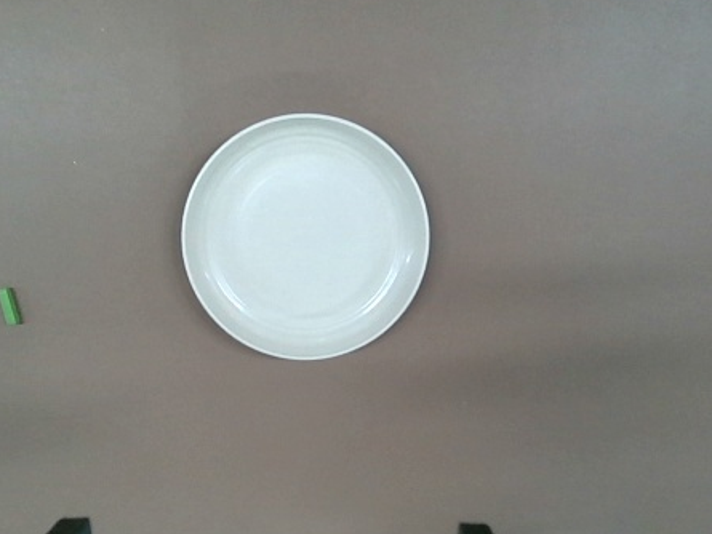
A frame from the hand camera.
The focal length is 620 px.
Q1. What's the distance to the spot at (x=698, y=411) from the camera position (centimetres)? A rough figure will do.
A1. It's roughly 58 centimetres from the lens.

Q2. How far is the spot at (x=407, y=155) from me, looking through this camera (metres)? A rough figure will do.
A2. Around 0.52 metres.

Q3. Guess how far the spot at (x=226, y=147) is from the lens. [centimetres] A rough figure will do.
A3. The depth is 48 centimetres.

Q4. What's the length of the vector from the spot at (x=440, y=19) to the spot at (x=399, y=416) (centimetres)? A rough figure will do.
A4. Looks like 33 centimetres.

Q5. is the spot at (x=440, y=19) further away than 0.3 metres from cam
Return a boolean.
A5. true

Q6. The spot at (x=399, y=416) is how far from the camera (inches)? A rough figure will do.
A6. The spot at (x=399, y=416) sits about 22 inches away.

